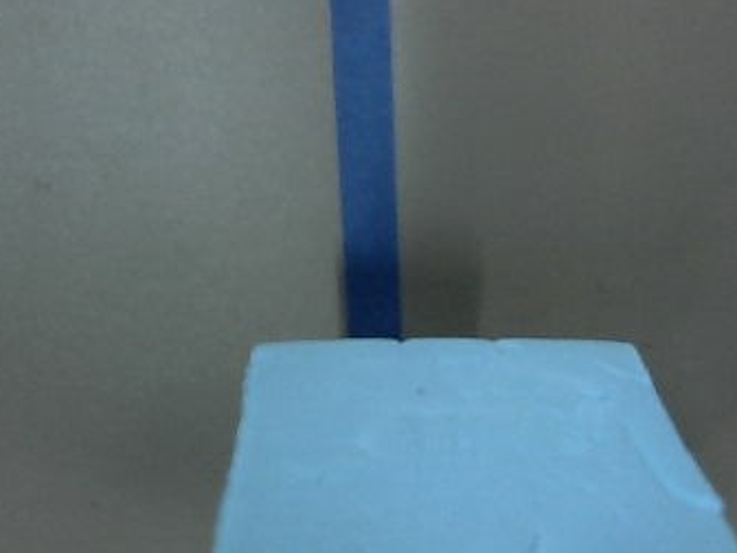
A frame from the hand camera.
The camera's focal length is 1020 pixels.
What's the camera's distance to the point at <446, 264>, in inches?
7.3
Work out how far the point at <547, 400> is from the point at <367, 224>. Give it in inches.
2.1
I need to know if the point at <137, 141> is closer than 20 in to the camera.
Yes.
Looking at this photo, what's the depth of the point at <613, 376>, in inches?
6.0
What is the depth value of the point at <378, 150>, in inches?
7.0
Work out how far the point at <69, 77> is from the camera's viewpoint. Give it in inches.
7.0
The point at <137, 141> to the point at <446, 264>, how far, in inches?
2.4
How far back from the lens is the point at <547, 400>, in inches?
5.7
